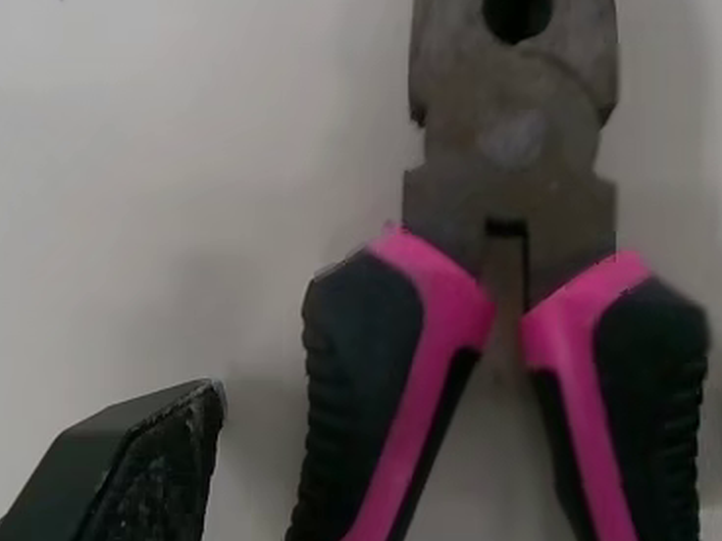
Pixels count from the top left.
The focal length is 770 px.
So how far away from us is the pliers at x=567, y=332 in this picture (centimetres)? 8.9 centimetres
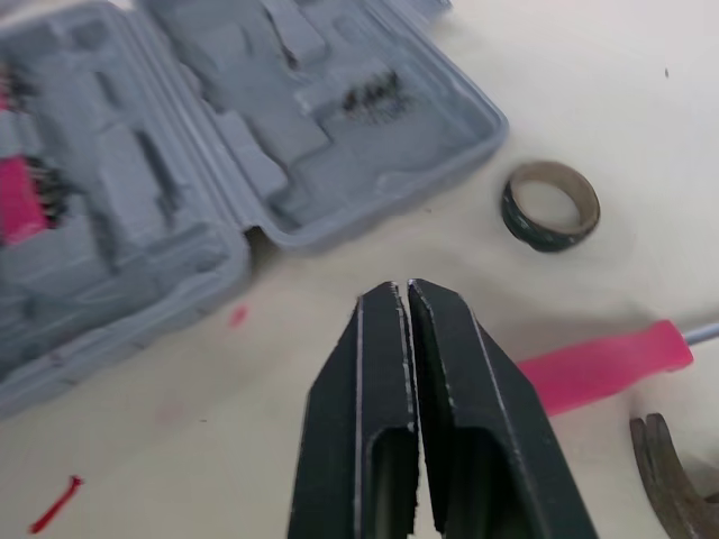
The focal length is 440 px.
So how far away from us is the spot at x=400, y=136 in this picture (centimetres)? 21.5 centimetres
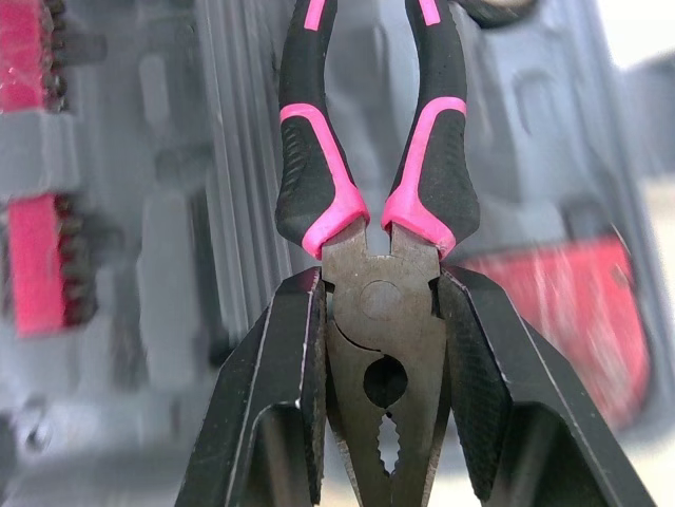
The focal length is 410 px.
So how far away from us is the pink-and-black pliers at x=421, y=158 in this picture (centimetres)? 9.2 centimetres
